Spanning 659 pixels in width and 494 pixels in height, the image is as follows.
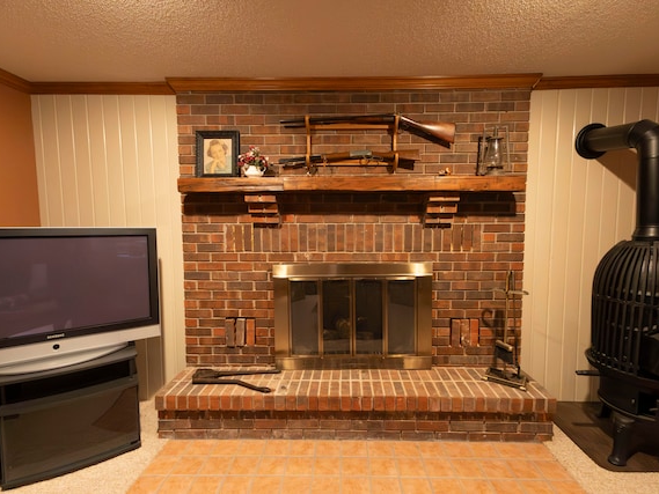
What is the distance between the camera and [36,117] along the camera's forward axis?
2533mm

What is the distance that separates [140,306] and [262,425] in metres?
1.01

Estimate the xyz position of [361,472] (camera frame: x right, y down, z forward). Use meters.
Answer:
(0.17, 1.15, 1.86)

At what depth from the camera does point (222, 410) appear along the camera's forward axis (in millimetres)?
2151

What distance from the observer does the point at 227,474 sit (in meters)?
1.87

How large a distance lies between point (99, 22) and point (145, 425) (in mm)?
2265

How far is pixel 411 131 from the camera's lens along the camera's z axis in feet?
7.89

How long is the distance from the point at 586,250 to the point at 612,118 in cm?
88

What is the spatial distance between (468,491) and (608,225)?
6.31 ft

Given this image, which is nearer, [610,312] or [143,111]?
[610,312]

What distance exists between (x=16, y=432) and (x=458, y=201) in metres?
2.71

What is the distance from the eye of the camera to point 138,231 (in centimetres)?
214

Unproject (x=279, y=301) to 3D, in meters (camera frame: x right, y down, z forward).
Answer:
(-0.33, 0.37, 2.46)

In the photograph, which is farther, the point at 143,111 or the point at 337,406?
the point at 143,111

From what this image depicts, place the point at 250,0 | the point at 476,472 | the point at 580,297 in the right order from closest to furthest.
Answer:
1. the point at 250,0
2. the point at 476,472
3. the point at 580,297

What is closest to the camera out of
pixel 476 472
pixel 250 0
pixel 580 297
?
pixel 250 0

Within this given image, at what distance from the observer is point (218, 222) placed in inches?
99.6

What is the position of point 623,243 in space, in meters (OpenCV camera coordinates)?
(1.60, -0.02, 1.93)

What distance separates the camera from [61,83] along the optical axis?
97.5 inches

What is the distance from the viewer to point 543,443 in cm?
208

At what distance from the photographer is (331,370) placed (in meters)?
2.45

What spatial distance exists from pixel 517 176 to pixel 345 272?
1228mm
